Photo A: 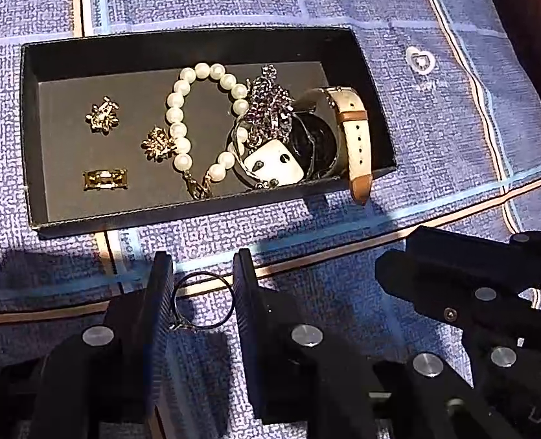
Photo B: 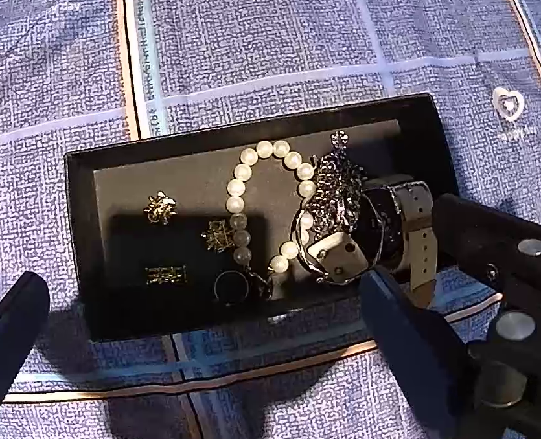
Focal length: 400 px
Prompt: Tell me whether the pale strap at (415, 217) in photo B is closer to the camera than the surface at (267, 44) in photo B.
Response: Yes

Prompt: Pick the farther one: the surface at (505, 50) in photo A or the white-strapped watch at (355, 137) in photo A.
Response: The surface at (505, 50) in photo A

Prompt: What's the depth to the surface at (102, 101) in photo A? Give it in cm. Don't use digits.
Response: Twenty-one centimetres

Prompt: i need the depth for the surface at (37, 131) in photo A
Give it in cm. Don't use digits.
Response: Nineteen centimetres

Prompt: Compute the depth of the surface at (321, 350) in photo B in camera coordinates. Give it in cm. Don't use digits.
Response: Twenty-two centimetres

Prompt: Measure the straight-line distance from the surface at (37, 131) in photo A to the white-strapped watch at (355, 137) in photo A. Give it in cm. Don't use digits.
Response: Seventeen centimetres

